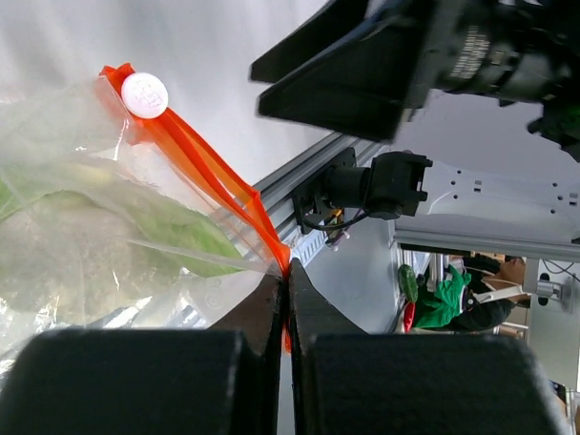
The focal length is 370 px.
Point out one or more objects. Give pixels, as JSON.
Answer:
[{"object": "zipper", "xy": [200, 165]}, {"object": "white slider", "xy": [145, 94]}]

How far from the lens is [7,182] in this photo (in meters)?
0.23

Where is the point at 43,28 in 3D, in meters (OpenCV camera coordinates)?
(-0.160, -0.123, 0.240)

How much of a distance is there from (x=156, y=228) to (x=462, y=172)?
0.38 metres

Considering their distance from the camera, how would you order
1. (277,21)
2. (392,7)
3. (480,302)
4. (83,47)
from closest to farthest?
(392,7) → (83,47) → (277,21) → (480,302)

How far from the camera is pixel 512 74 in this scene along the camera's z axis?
23.2 centimetres

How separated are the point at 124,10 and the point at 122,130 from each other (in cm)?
9.6

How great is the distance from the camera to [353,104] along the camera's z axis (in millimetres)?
217

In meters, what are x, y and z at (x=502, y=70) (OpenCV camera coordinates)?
(0.132, -0.092, 0.230)

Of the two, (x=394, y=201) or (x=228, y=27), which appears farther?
(x=394, y=201)

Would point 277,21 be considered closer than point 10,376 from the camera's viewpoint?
No

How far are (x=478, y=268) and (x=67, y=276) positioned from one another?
5.174ft

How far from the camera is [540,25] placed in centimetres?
21.7

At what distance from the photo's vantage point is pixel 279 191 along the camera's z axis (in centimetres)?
48.0

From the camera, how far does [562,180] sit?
450 millimetres

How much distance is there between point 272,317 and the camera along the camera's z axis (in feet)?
0.29

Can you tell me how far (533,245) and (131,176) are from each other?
779 millimetres

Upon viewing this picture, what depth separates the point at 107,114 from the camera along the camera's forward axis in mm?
267
